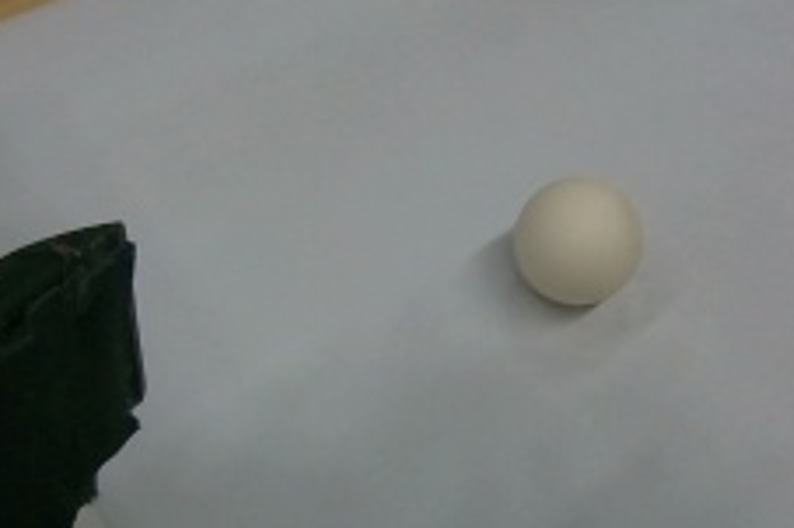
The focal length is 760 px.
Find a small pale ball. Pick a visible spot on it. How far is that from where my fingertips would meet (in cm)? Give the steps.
Where the fingertips would meet: at (505, 278), depth ≈ 11.4 cm
Small pale ball: at (578, 232), depth ≈ 22.5 cm
Ahead = object depth - fingertip depth = 22.5 - 11.4 = 11.1 cm
Right of the fingertips ≈ 3.1 cm
Down from the fingertips ≈ -0.6 cm
Straight-line distance = sqrt(ahead^2 + right^2 + down^2) = sqrt(11.1^2 + 3.1^2 + (-0.6)^2) = 11.5 cm
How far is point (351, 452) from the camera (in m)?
0.220
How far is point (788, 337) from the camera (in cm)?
24.2
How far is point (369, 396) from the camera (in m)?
0.231
